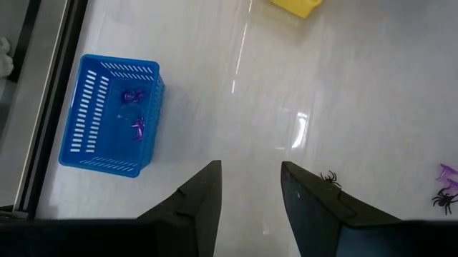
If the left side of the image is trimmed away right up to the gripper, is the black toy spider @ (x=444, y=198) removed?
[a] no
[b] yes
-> a
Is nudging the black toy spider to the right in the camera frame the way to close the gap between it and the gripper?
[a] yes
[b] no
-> b
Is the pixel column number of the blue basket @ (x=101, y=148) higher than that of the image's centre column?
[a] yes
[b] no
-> b
